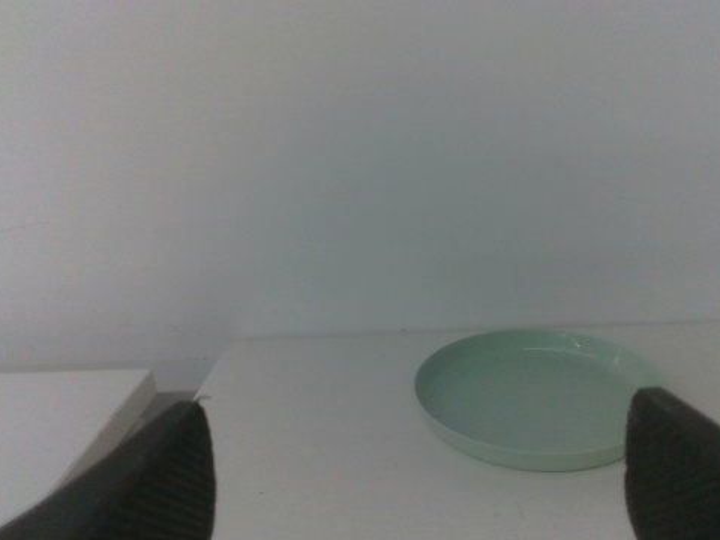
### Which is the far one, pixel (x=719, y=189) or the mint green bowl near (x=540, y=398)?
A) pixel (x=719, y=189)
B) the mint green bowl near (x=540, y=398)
A

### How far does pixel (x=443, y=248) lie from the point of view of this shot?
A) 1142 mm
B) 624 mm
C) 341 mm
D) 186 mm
B

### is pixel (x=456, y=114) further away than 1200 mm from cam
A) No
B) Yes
A

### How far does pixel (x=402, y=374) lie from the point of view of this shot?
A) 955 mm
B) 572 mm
B

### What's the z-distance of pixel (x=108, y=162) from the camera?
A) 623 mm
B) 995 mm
A

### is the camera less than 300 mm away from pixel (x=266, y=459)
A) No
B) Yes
A

